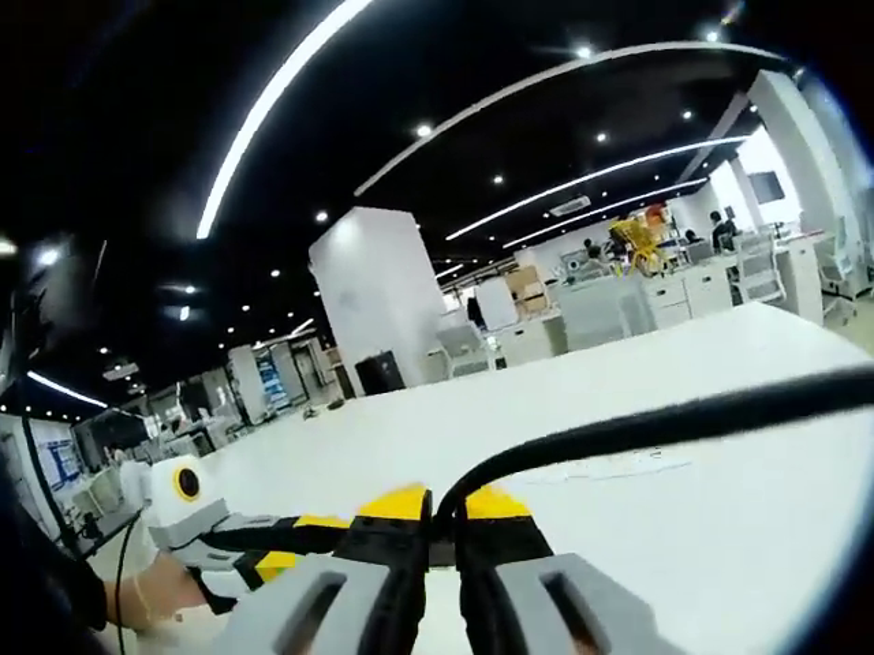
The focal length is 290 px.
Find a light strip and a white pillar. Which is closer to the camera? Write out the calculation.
Light strip: pixel (241, 142), depth ≈ 110.1 cm
White pillar: pixel (372, 269), depth ≈ 279.7 cm
Compare the depths: 110.1 < 279.7
Closer: light strip
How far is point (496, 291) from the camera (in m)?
2.324
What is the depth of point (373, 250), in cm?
281.3
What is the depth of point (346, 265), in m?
2.950
